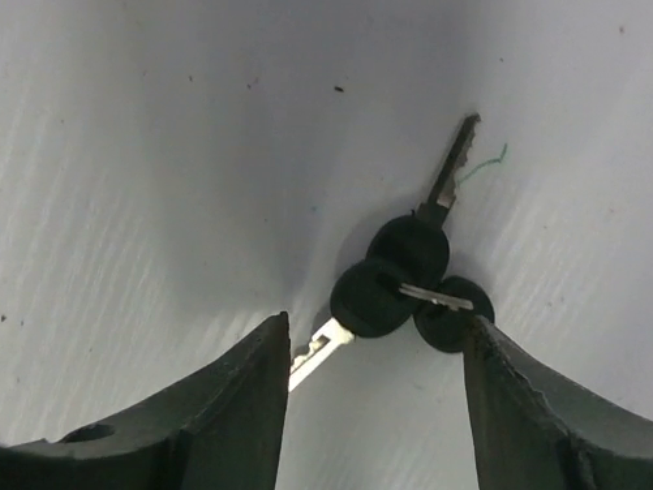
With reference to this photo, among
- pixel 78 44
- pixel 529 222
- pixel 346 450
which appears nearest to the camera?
pixel 78 44

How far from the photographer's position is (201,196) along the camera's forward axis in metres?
0.149

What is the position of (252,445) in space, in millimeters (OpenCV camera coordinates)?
(-13, 37, 104)

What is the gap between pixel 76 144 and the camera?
143 mm

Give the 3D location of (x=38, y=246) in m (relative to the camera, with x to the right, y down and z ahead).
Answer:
(-0.073, 0.001, 0.151)

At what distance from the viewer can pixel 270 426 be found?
0.393ft

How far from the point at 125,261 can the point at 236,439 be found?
77 mm

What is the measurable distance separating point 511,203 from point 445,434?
0.266ft

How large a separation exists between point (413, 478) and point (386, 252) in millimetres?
87

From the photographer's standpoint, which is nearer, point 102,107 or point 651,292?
point 102,107

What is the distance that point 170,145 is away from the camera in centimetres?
14.4

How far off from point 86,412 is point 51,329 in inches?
1.12

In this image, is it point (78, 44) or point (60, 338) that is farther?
point (60, 338)

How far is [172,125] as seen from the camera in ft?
0.467

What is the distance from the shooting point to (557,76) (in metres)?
0.143

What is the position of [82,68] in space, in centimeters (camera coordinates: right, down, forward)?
(-5.6, -4.1, 13.7)

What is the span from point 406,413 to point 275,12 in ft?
0.405

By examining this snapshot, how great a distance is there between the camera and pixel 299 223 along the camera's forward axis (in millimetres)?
153

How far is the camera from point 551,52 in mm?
141

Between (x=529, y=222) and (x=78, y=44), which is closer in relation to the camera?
(x=78, y=44)

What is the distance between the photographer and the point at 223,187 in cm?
14.9

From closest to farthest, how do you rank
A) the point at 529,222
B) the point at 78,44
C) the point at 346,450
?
1. the point at 78,44
2. the point at 529,222
3. the point at 346,450
